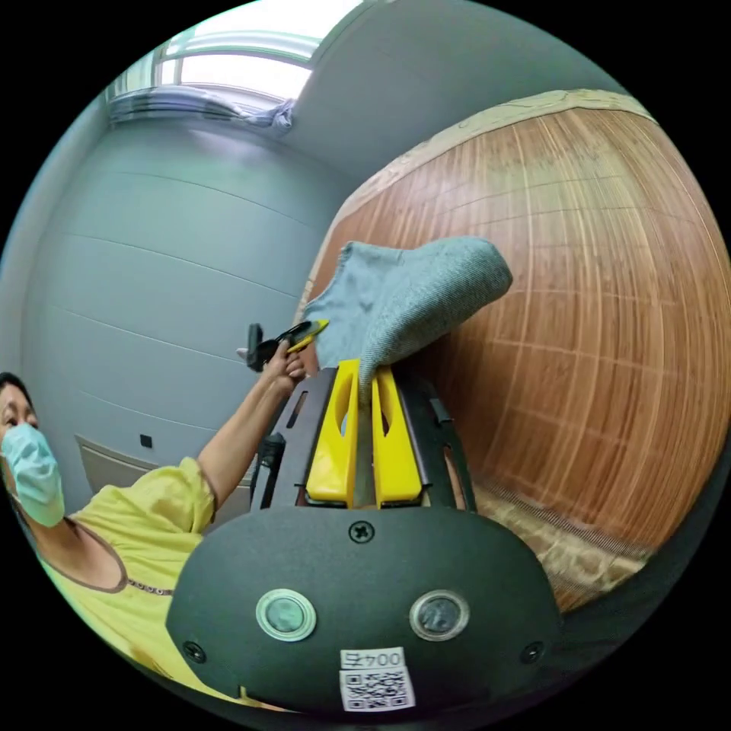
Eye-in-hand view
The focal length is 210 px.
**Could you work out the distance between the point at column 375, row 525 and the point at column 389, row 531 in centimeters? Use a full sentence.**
Taking depth into account, the point at column 375, row 525 and the point at column 389, row 531 are 0.4 cm apart.

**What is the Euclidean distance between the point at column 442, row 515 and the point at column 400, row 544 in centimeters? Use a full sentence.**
The distance of the point at column 442, row 515 from the point at column 400, row 544 is about 1.4 cm.

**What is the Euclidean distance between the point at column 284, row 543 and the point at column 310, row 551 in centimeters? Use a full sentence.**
The point at column 310, row 551 lies at a distance from the point at column 284, row 543 of about 0.7 cm.

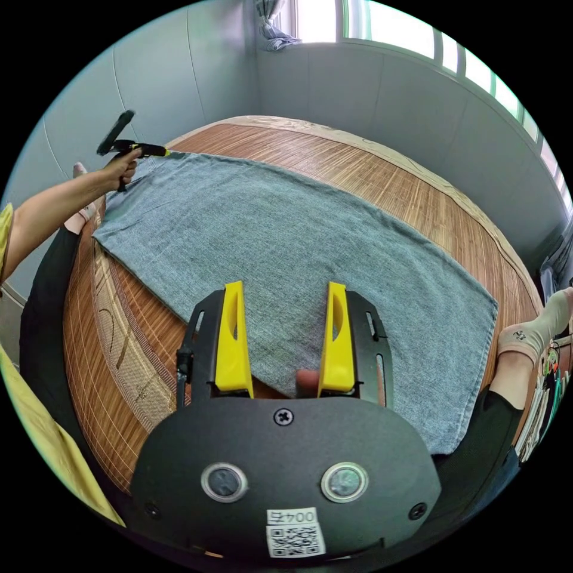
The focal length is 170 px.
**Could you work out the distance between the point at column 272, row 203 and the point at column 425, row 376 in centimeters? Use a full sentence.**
Taking depth into account, the point at column 272, row 203 and the point at column 425, row 376 are 26.1 cm apart.

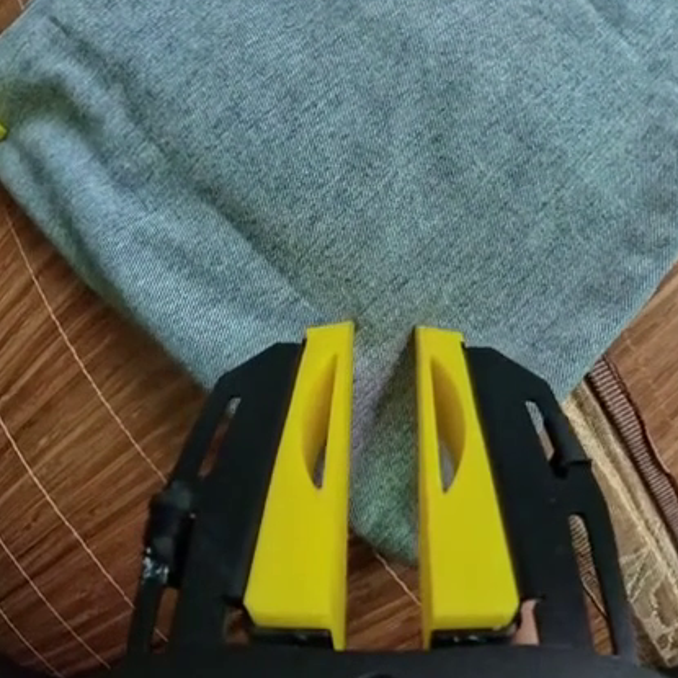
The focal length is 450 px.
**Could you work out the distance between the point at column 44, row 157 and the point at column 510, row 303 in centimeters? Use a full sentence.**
Taking depth into account, the point at column 44, row 157 and the point at column 510, row 303 are 18.5 cm apart.

